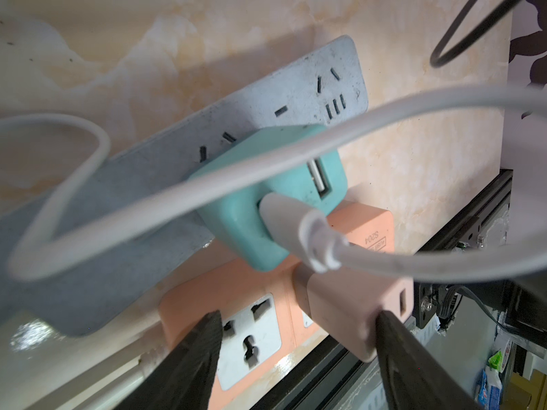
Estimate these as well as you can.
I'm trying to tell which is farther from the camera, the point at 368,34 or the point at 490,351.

The point at 490,351

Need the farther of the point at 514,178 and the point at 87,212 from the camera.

The point at 514,178

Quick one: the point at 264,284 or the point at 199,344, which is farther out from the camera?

The point at 264,284

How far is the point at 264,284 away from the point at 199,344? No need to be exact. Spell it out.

Four centimetres

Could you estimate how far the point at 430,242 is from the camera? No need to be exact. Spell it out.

Twenty-eight centimetres

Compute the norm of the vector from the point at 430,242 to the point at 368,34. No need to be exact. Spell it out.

Twenty-four centimetres

